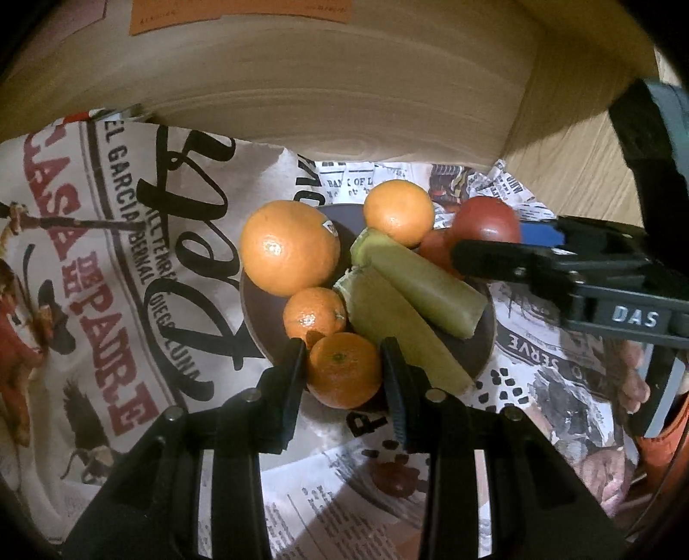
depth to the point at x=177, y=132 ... 0.13 meters
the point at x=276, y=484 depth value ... 0.11 meters
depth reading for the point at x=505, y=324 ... 0.21 meters
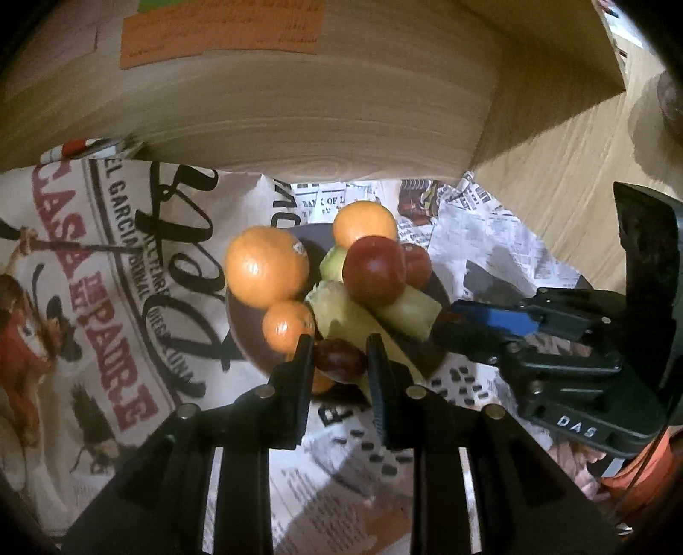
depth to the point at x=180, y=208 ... 0.18 meters
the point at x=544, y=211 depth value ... 0.30 meters
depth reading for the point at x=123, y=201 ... 0.13 meters
